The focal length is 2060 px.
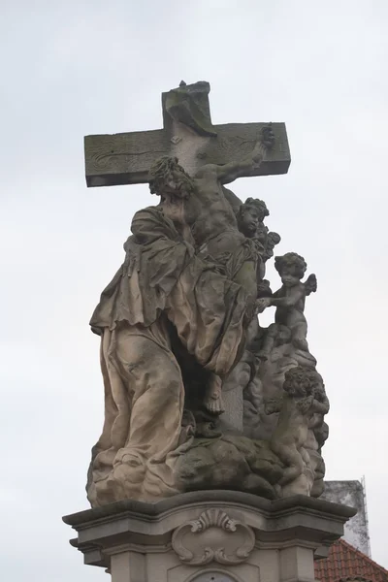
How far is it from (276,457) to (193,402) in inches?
34.9

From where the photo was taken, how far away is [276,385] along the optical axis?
1657cm

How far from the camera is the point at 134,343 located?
14998 millimetres

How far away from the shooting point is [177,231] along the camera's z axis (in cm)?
1633

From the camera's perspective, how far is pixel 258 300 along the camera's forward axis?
16.9m

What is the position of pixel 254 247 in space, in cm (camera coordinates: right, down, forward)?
(49, -35, 1657)

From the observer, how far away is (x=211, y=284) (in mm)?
15423

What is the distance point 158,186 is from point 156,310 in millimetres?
1418

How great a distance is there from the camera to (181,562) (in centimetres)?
1410

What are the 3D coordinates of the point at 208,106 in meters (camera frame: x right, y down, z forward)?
(0.13, -1.65, 18.41)

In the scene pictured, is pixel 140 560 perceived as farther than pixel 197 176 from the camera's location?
No

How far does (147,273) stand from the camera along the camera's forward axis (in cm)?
1535

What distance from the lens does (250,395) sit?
1636 cm

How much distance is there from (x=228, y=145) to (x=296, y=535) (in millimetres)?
4908

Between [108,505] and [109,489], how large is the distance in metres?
0.48

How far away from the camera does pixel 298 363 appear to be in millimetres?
16745

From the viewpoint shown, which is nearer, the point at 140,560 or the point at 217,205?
the point at 140,560

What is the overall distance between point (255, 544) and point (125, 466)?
1.07m

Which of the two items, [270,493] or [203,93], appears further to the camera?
[203,93]

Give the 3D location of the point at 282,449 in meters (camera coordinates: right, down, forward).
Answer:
(0.65, 1.15, 15.01)

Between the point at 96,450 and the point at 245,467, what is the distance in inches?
49.3
